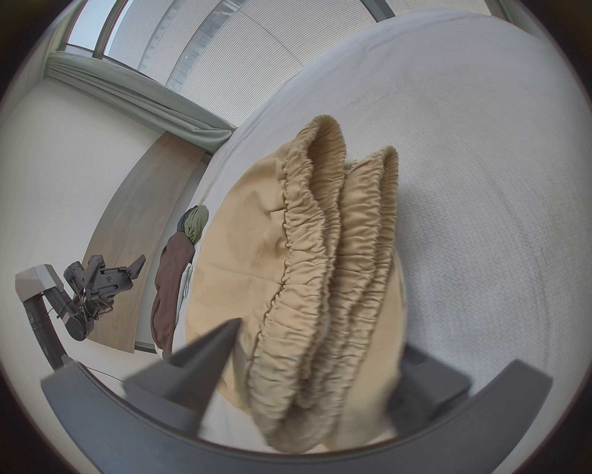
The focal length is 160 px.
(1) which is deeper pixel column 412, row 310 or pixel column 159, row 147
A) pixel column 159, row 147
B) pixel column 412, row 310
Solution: A)
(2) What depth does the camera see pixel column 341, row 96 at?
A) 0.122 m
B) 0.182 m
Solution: B)
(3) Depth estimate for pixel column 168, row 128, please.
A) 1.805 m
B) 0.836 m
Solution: B)
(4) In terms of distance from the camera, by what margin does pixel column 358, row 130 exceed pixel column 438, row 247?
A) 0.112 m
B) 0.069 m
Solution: B)
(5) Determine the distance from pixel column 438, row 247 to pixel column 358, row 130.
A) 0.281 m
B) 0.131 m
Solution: B)
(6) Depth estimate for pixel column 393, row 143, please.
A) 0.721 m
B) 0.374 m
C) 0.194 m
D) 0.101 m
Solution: D)
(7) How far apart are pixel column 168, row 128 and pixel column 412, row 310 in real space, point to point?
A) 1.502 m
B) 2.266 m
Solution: A)
